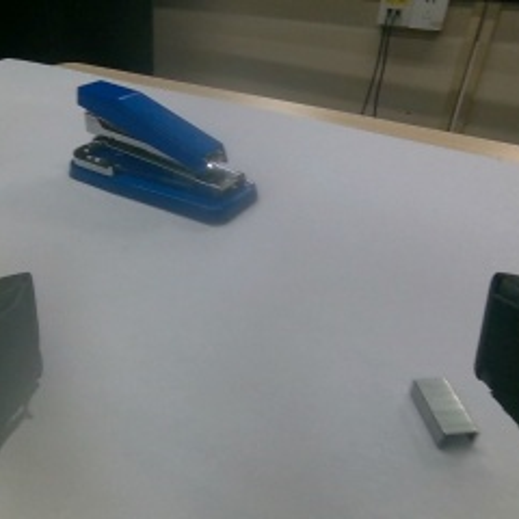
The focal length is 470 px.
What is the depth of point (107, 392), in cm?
18.1
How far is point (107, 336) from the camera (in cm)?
20.5
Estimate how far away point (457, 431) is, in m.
0.158
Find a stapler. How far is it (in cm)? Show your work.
Pixel: (152, 158)
Endpoints: (148, 202), (176, 115)
Size in pixels = sqrt((176 - 148)^2 + (202 - 115)^2) = 91 px
Real size ≈ 5.7 cm
Distance = focal length * real size / size in pixels = 470 * 5.7 / 91 = 29.4 cm
